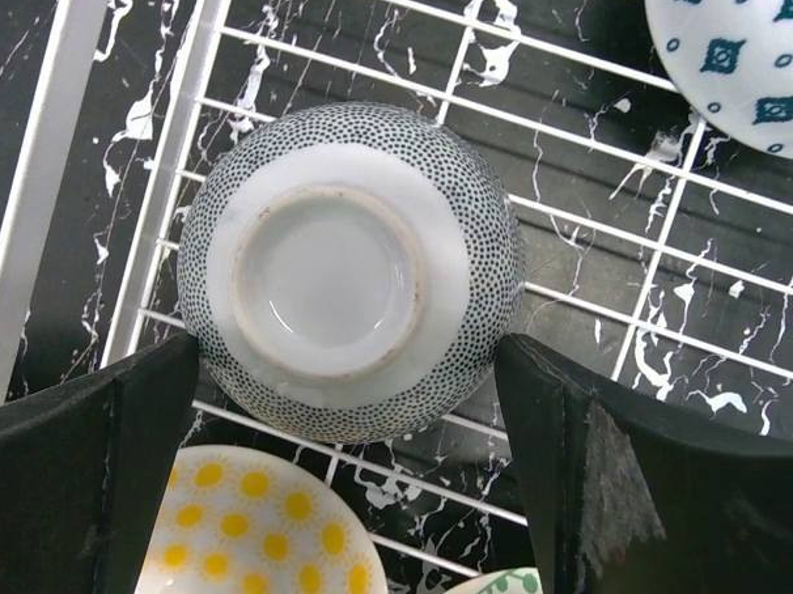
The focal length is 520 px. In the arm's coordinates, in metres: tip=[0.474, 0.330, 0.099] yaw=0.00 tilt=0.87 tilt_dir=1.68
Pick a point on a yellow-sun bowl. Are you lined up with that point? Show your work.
Yellow-sun bowl: at (249, 527)
Going straight down, the gripper lands at: (347, 342)
Offset right in the picture ≈ -0.032 m
Offset up in the picture ≈ -0.060 m
Picture right, in the arm's axes = (cos(yaw), sin(yaw)) = (cos(0.00), sin(0.00)) = (1.000, 0.000)
Picture up, in the arm's axes = (-sin(yaw), cos(yaw)) = (0.000, 1.000)
Move = offset right × picture right + offset up × picture up = -0.032 × (1.000, 0.000) + (-0.060) × (0.000, 1.000) = (-0.032, -0.060) m
Target = tip + move = (0.474, 0.330) + (-0.032, -0.060) = (0.442, 0.270) m
Distance to move = √((-0.032)² + (-0.060)²) = 0.068 m
Lined up (within 0.02 m)? 0.068 ≥ 0.02, so no
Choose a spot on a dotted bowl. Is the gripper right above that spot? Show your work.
Dotted bowl: at (348, 274)
Going straight down, the gripper lands at: (347, 342)
Offset right in the picture ≈ 0.003 m
Offset up in the picture ≈ 0.019 m
Picture right, in the arm's axes = (cos(yaw), sin(yaw)) = (cos(0.00), sin(0.00)) = (1.000, 0.000)
Picture up, in the arm's axes = (-sin(yaw), cos(yaw)) = (0.000, 1.000)
Move = offset right × picture right + offset up × picture up = 0.003 × (1.000, 0.000) + 0.019 × (0.000, 1.000) = (0.003, 0.019) m
Target = tip + move = (0.474, 0.330) + (0.003, 0.019) = (0.477, 0.349) m
Distance to move = √(0.003² + 0.019²) = 0.019 m
Lined up (within 0.02 m)? 0.019 < 0.02, so yes
